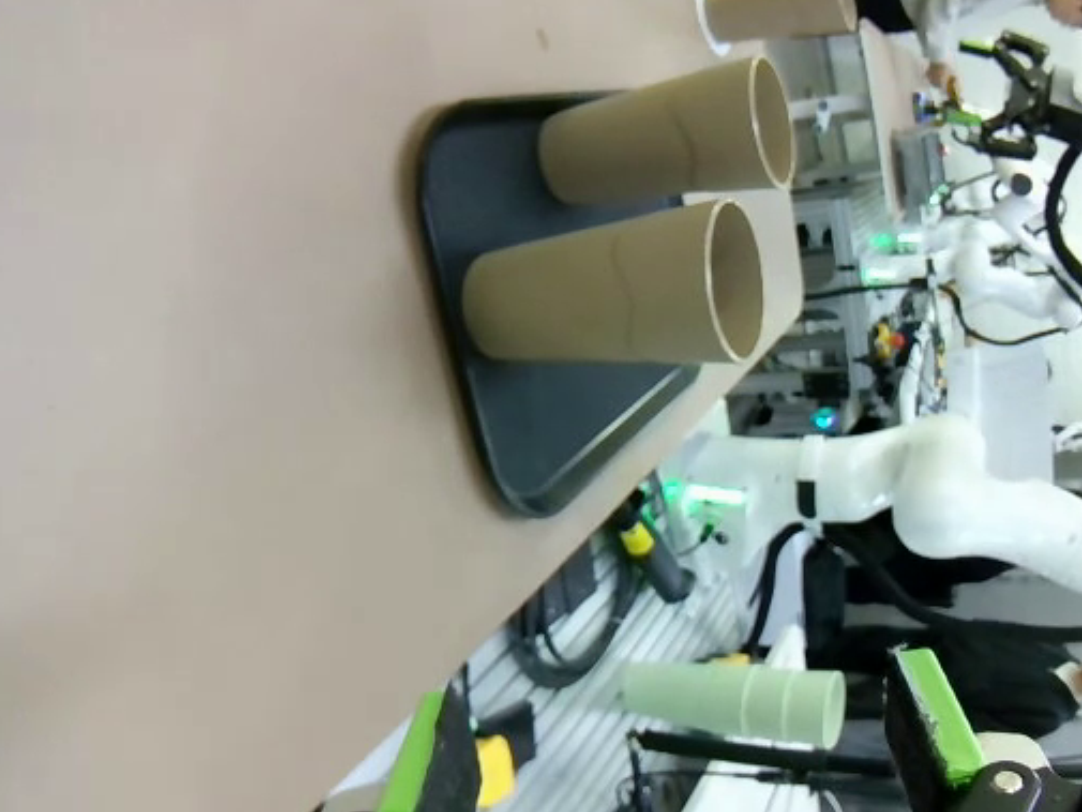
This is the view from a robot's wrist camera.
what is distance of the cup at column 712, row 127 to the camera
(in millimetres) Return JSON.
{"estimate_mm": 442}

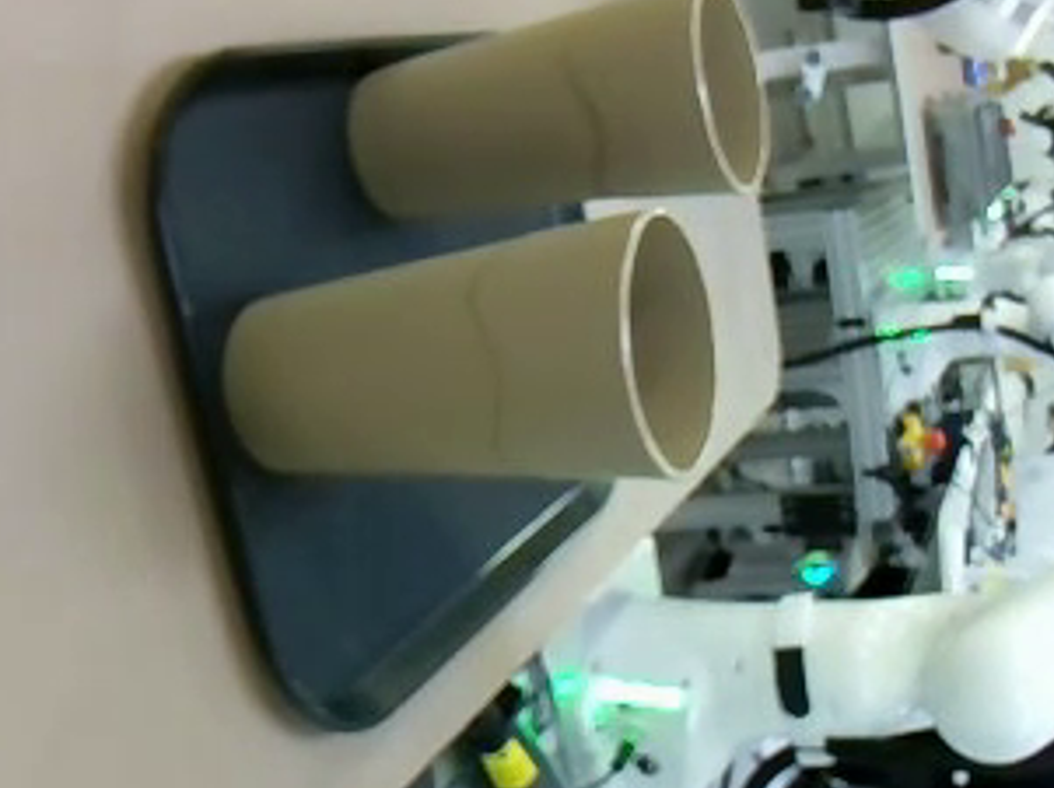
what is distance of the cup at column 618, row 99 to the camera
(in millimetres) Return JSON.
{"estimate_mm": 446}

